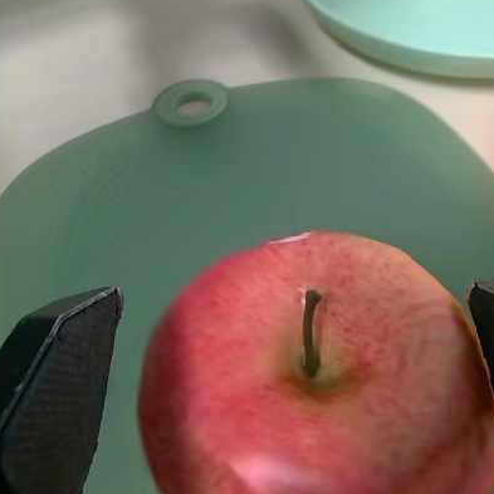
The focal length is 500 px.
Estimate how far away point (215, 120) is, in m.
0.239
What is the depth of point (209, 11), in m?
0.295
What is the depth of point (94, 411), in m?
0.080
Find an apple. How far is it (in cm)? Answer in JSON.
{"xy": [321, 425], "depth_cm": 8.2}
